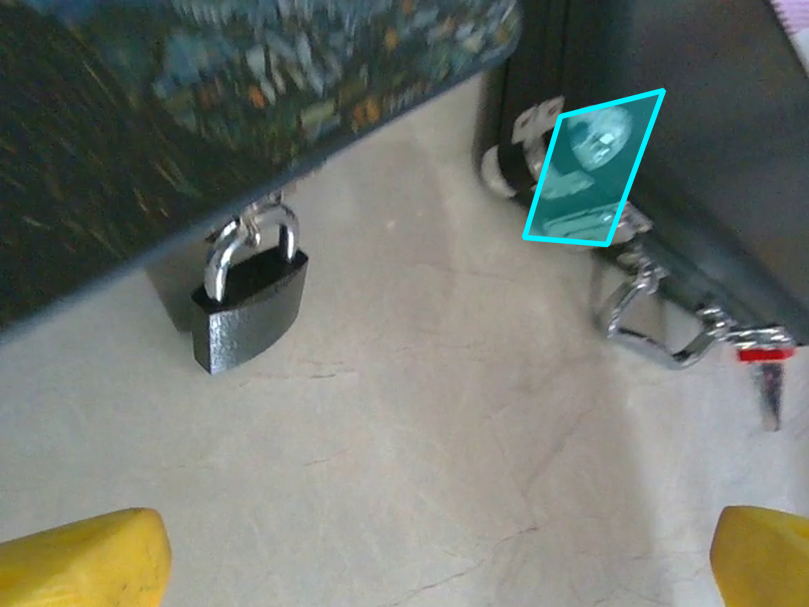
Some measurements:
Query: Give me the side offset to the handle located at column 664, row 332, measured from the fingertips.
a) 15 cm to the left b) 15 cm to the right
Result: b
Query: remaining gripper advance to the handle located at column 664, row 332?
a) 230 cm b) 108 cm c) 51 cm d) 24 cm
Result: d
